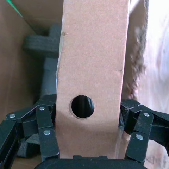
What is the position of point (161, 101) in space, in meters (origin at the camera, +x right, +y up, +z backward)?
(0.240, -0.052, -0.494)

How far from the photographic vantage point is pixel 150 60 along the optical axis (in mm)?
486

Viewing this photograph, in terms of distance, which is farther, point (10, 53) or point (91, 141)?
point (10, 53)

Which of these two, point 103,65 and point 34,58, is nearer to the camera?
point 103,65

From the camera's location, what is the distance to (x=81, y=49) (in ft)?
0.388

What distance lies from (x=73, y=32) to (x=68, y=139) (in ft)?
0.274

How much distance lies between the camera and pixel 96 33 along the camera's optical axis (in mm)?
118

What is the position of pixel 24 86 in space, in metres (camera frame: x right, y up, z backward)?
(-0.204, -0.006, -0.503)

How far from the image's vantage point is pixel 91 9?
4.63 inches

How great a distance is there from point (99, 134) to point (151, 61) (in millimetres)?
429

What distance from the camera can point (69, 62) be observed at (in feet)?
0.389

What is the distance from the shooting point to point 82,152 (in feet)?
0.394

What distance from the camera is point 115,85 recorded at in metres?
0.119

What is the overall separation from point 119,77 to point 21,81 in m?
0.434

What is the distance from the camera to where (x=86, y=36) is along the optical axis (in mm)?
118

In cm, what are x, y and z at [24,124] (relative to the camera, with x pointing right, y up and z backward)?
(-4.2, -2.8, -10.3)

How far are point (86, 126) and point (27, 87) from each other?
0.445 metres

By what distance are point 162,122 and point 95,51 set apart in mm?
70

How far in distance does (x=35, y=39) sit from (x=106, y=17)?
348 mm

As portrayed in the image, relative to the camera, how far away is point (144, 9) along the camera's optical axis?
32.1 cm

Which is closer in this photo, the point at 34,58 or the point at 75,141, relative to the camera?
the point at 75,141
